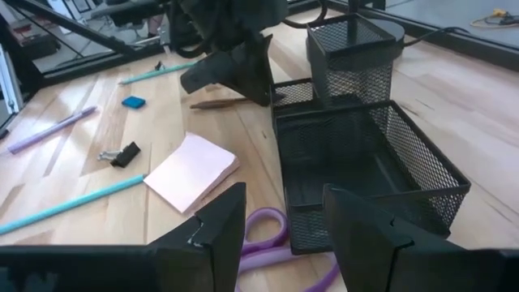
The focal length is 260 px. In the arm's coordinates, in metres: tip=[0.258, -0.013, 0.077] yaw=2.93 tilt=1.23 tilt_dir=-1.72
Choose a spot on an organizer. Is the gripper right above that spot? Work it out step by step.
Organizer: at (366, 162)
Spot straight below the gripper: (301, 291)
Offset right in the image ≈ 0.073 m
Offset up in the image ≈ 0.105 m
Image right, in the arm's axes = (cos(yaw), sin(yaw)) = (cos(2.93), sin(2.93)) = (-0.978, 0.210)
Image up, in the arm's axes = (-sin(yaw), cos(yaw)) = (-0.210, -0.978)
Move = offset right × image right + offset up × image up = 0.073 × (-0.978, 0.210) + 0.105 × (-0.210, -0.978) = (-0.093, -0.087) m
New position = tip + move = (0.258, -0.013) + (-0.093, -0.087) = (0.165, -0.100) m
Length of the move = √((-0.093)² + (-0.087)²) = 0.127 m
Lined up (within 0.02 m)? 0.127 ≥ 0.02, so no
